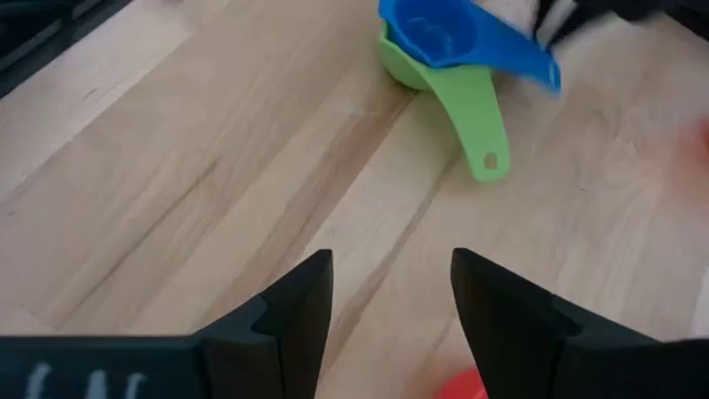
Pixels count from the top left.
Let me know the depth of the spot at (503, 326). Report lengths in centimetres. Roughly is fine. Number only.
7
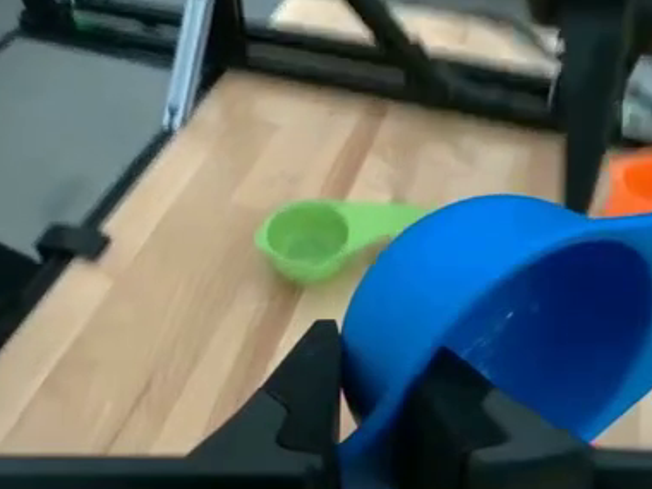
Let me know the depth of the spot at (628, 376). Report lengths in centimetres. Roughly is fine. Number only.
12
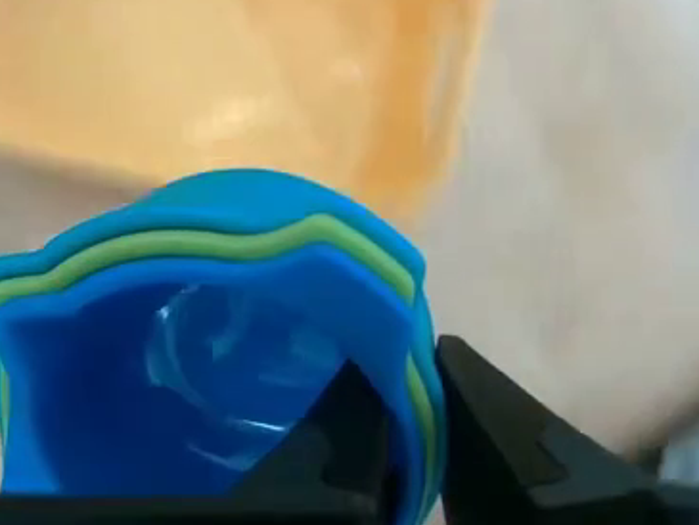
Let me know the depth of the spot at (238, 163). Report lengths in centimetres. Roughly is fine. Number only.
28
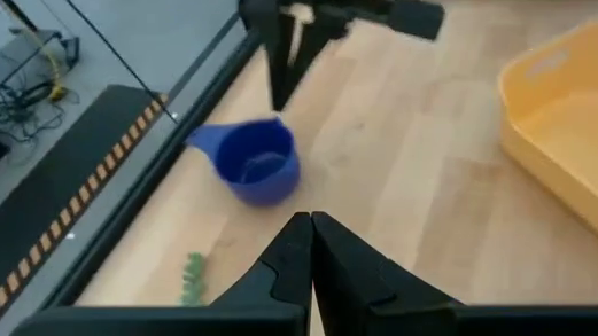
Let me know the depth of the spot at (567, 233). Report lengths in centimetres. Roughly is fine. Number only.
31
